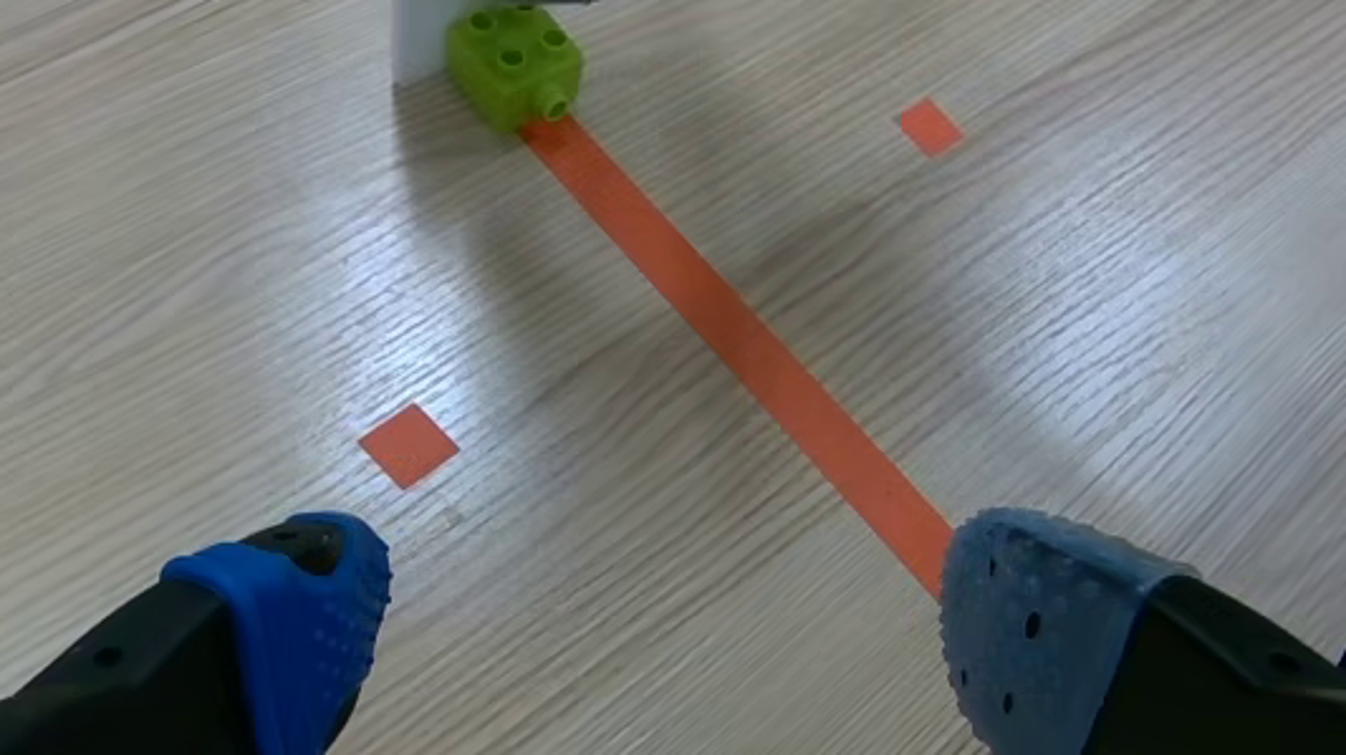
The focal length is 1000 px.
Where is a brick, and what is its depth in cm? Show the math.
Location: (516, 66)
Edge pixels: (474, 11), (556, 116)
Apparent size = √((556 − 474)² + (116 − 11)²) = 133 px
True size ≈ 4.0 cm
Depth = focal length × true size / apparent size = 1000 × 4.0 / 133 = 30.1 cm
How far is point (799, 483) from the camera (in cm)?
28.3
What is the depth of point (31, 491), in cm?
25.5
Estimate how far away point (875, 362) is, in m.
0.300
